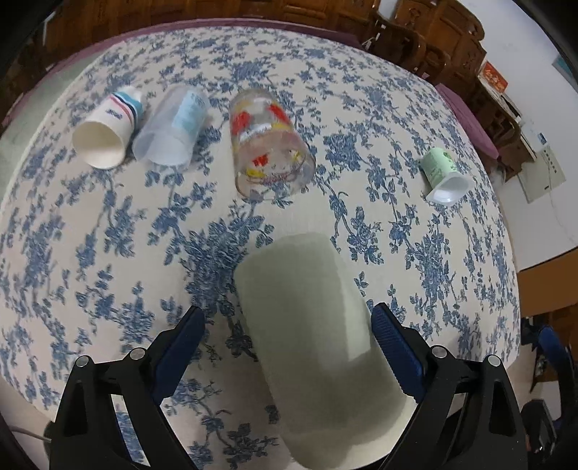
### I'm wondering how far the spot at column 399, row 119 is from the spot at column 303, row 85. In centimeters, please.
17.2 centimeters

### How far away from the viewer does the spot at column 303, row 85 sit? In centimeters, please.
27.6 centimeters

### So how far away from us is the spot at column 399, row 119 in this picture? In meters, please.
0.302 meters

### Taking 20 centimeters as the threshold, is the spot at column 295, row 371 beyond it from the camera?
no

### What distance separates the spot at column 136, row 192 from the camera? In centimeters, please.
17.3 centimeters

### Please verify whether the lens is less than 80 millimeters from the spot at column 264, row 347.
no

